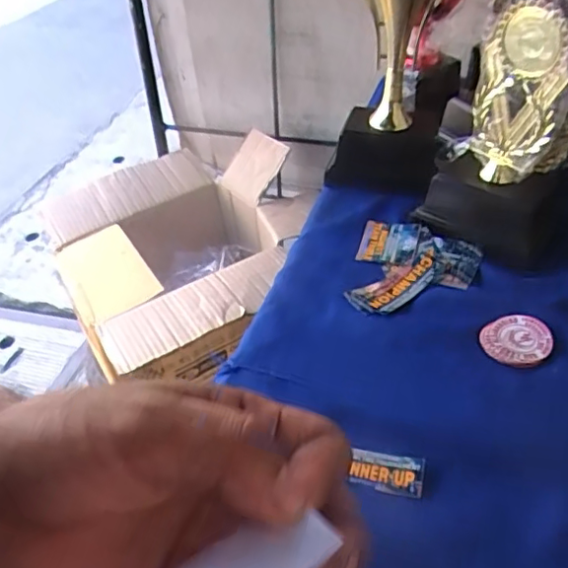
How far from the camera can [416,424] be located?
0.403 meters

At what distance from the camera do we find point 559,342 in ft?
1.487

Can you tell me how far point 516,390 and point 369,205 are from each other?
0.791 ft

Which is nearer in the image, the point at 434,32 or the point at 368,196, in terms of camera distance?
the point at 368,196

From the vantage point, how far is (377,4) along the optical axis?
54.0 centimetres

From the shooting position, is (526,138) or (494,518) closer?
(494,518)

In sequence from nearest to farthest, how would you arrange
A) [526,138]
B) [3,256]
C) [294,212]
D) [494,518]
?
1. [494,518]
2. [526,138]
3. [294,212]
4. [3,256]

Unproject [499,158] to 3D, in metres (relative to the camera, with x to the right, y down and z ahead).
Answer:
(0.187, -0.109, 0.515)

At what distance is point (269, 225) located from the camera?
871 mm

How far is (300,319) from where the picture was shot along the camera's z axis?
0.491 metres

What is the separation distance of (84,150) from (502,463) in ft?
8.733

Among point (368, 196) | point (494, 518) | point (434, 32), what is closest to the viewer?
point (494, 518)

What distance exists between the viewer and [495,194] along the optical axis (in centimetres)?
52.5

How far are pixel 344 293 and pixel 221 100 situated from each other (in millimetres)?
579

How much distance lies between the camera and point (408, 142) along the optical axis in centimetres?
61.5

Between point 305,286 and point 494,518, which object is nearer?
point 494,518

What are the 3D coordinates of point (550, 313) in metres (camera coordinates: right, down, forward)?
(0.212, 0.023, 0.472)

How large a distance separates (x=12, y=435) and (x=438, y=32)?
2.137 ft

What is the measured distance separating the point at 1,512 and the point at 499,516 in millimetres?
289

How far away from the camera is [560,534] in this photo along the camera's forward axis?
35.0 cm

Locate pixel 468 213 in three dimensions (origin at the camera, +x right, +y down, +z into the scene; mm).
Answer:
(169, -65, 543)

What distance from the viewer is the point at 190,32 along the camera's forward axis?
89.9cm

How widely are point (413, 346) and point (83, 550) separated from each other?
0.320m
